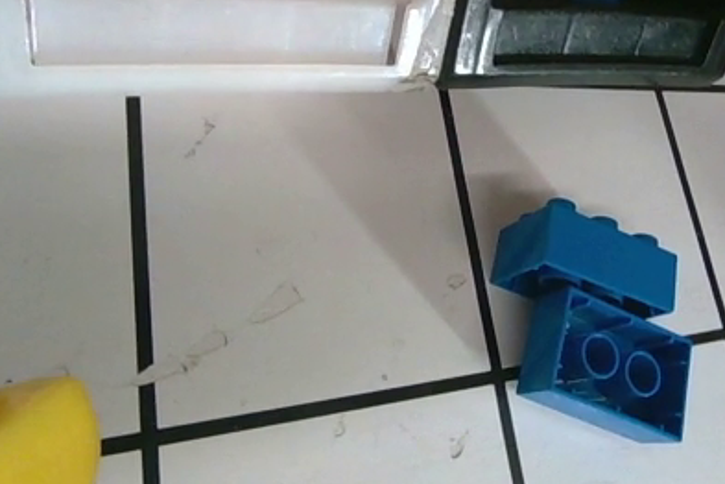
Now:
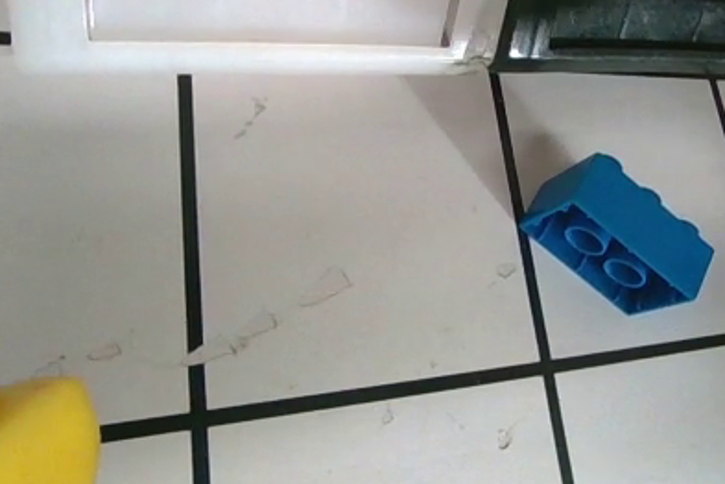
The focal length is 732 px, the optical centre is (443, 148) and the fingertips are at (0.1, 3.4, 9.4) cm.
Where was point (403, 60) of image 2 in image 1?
[350, 78]
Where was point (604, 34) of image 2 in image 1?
[547, 49]
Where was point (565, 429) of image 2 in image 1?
[516, 437]
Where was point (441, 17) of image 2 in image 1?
[386, 36]
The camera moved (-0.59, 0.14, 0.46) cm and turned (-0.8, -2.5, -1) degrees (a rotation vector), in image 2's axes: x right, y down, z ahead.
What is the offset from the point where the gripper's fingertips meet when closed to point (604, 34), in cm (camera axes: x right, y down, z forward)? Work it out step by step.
Same point in image 1: (547, 49)
Lens distortion: small
Corrected for the turn = (547, 49) rotated by (0.8, 2.5, 1) degrees = (582, 40)
Parallax in x = 582 - 604 = -22 px
Pixels from centre = 582 - 443 = 139 px
Depth = (focal length × move right - pixels from centre × move ahead) / parallax = (732 × (-0.59) - 139 × 0.46) / (-22) = (-431.88 - 63.94) / (-22) = -495.82 / (-22) = 22.5 cm
Right of the camera = (x - centre x) × depth / focal length = (604 - 443) × 22.5 / 732 = 4.9 cm
Down from the camera = (y - centre y) × depth / focal length = (34 - 148) × 22.5 / 732 = -3.5 cm
From the fingertips = (right, down, depth) - fingertips = (4.9, -3.5, 22.5) - (0.1, 3.4, 9.4) = (4.8, -6.9, 13.1) cm
Between the fingers? no
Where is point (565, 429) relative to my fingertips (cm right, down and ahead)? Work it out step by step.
Same point in image 1: (516, 437)
Lens distortion: small
Corrected for the turn = (516, 437) rotated by (0.8, 2.5, 1) degrees = (543, 428)
Parallax in x = 543 - 565 = -22 px
Pixels from centre = 543 - 443 = 100 px
Depth = (focal length × move right - pixels from centre × move ahead) / parallax = (732 × (-0.59) - 100 × 0.46) / (-22) = (-431.88 - 46) / (-22) = -477.88 / (-22) = 21.7 cm
Right of the camera = (x - centre x) × depth / focal length = (565 - 443) × 21.7 / 732 = 3.6 cm
Down from the camera = (y - centre y) × depth / focal length = (429 - 148) × 21.7 / 732 = 8.3 cm
From the fingertips = (right, down, depth) - fingertips = (3.6, 8.3, 21.7) - (0.1, 3.4, 9.4) = (3.5, 4.9, 12.3) cm
Between the fingers? no
